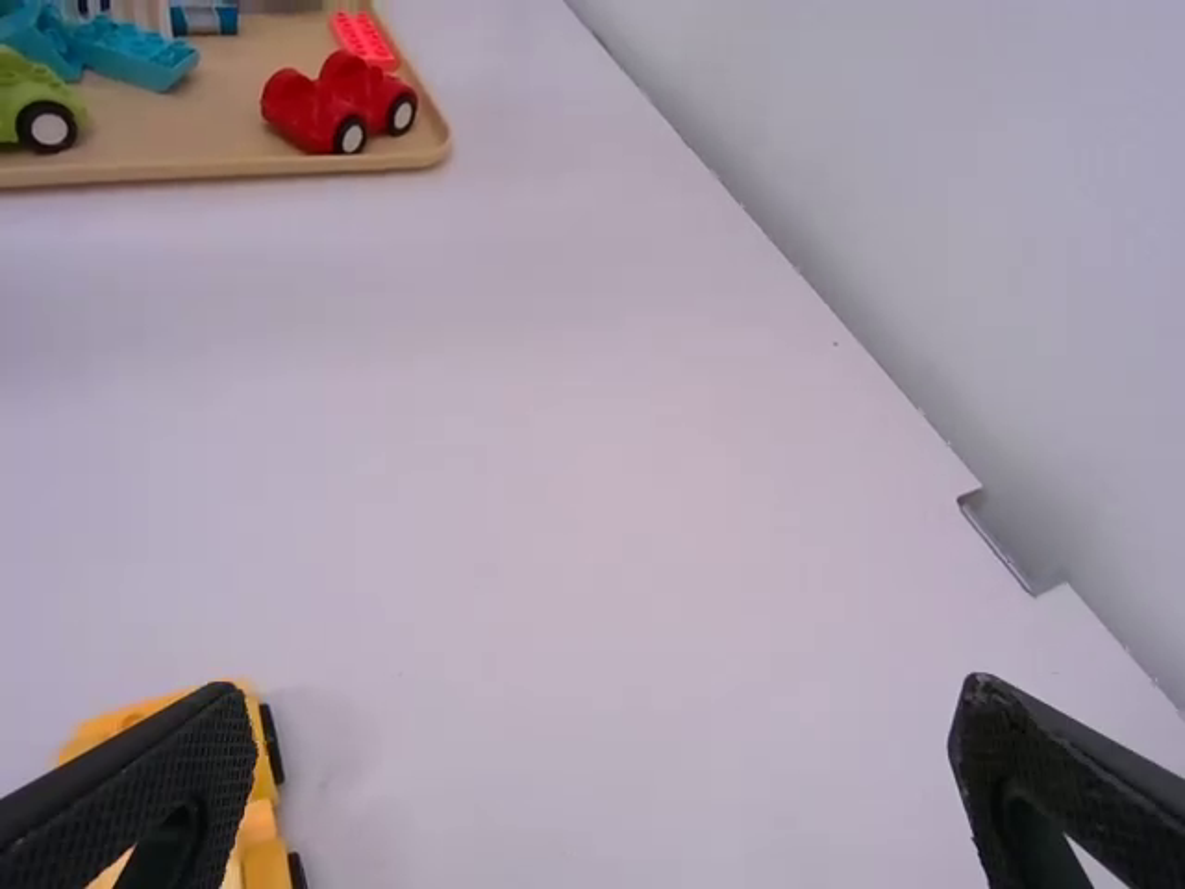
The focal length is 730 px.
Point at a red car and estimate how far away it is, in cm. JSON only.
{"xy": [326, 115], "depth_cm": 43.6}
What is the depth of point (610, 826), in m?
0.261
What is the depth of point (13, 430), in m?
0.297
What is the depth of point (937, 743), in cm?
31.4
